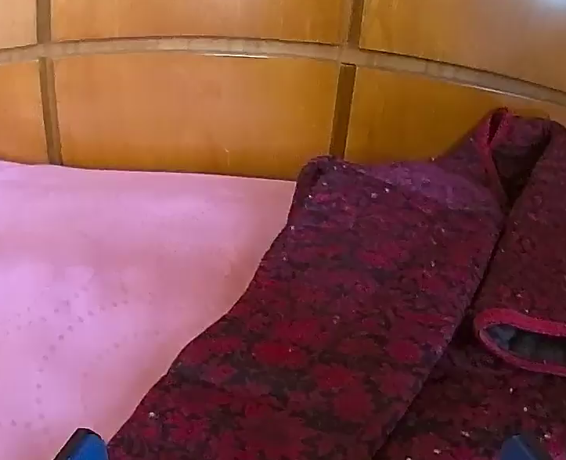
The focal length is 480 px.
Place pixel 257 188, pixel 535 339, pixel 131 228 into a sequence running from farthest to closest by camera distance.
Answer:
pixel 257 188, pixel 131 228, pixel 535 339

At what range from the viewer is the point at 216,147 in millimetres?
639

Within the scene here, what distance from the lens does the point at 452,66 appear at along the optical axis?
57.0 centimetres

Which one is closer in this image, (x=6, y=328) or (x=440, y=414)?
(x=440, y=414)

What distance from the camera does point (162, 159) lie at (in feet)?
2.120

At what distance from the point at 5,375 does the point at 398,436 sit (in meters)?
0.239

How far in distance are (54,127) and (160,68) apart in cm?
17.5

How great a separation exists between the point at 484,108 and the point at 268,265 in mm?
430

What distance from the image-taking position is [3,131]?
0.615m

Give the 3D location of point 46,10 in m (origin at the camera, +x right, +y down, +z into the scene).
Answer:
(-0.303, -0.293, 0.531)

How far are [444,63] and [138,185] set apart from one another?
396mm

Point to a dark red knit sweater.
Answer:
(383, 328)

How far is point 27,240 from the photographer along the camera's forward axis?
1.308ft

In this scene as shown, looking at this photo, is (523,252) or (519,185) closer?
(523,252)

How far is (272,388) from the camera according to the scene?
21.4cm

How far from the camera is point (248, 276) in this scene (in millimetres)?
375

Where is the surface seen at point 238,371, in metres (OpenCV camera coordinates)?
(-0.022, 0.067, 0.224)

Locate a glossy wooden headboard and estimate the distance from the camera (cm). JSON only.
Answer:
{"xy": [188, 109], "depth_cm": 61.4}

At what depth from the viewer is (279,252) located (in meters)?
0.334
